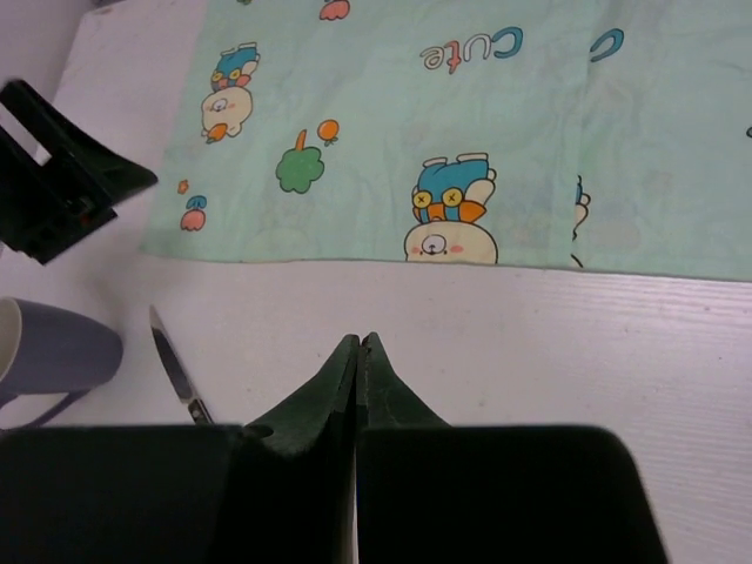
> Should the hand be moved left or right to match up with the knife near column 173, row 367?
Left.
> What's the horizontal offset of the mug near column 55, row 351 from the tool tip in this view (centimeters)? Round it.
27 cm left.
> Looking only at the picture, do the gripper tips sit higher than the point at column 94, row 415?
Yes.
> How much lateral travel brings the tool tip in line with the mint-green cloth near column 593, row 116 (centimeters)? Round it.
16 cm right.
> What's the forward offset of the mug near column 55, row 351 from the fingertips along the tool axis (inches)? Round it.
5 in.
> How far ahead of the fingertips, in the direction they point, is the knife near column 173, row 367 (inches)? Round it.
5 in.
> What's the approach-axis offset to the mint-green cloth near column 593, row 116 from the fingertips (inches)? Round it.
8 in.
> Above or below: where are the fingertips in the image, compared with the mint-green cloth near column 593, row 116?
Below.
